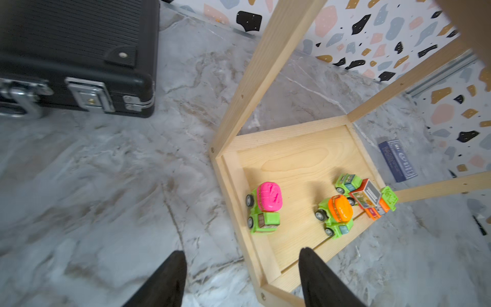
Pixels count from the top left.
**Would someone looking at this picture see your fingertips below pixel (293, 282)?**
no

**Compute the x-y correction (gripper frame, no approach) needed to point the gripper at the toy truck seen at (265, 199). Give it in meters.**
right 0.023 m, down 0.027 m

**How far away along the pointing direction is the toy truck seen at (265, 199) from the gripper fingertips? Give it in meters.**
0.079 m

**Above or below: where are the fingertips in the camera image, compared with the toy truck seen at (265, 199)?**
below

